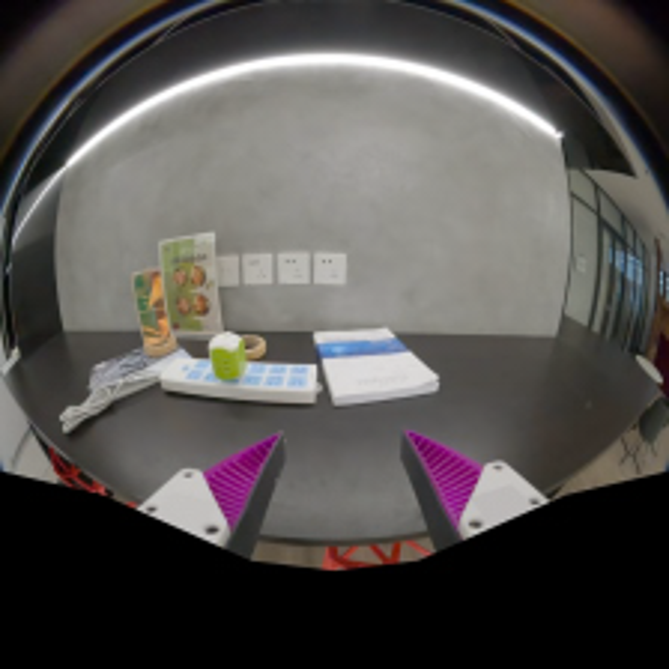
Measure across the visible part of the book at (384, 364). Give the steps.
True size ≈ 21.9 cm
Opposite edges: (322, 369), (421, 362)
Size in pixels = √((421 − 322)² + (369 − 362)²) = 99 px
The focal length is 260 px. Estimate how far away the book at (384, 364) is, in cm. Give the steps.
Depth = focal length × true size / size in pixels = 260 × 21.9 / 99 = 57.5 cm
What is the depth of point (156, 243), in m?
0.658
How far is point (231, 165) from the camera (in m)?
0.590
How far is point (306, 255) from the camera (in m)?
0.694
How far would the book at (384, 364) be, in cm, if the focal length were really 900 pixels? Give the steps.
Depth = focal length × true size / size in pixels = 900 × 21.9 / 99 = 199.1 cm
